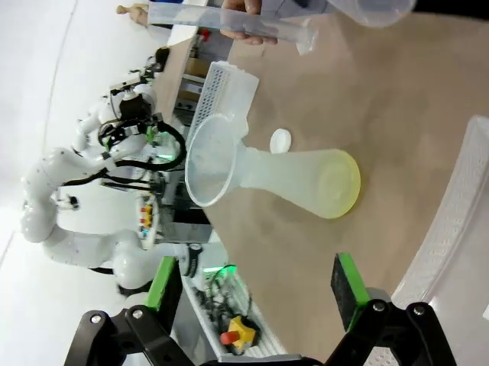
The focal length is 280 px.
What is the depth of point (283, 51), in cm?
58.0
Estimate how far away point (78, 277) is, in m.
2.690
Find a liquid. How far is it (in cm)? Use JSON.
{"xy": [338, 182], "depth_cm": 35.3}
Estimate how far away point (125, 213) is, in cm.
341.9
